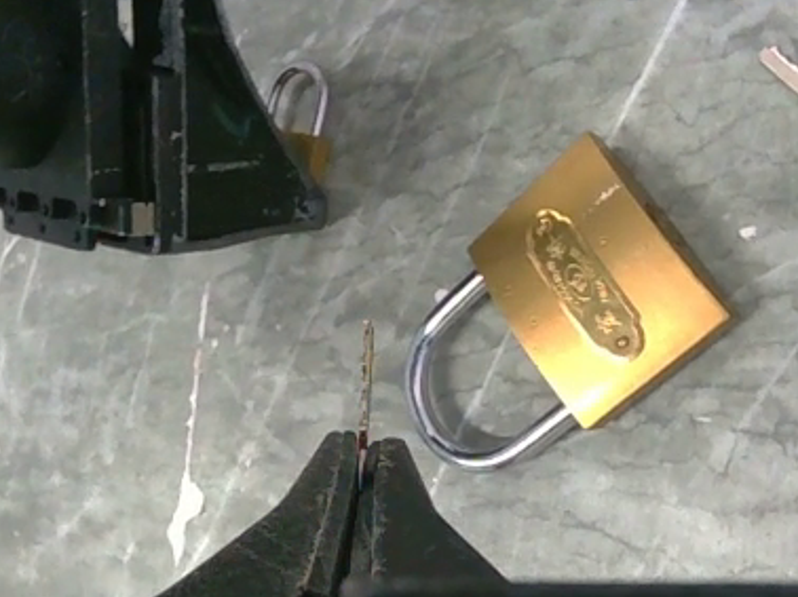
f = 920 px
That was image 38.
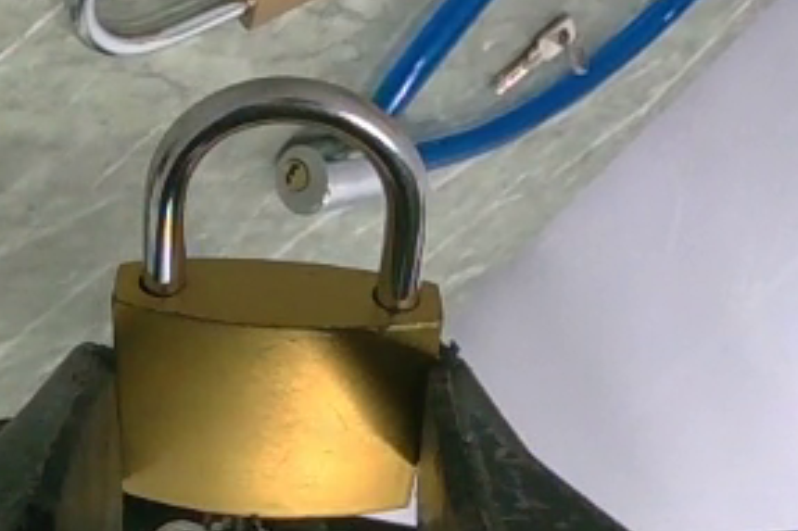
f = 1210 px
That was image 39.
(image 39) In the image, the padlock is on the left.
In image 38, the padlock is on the right.
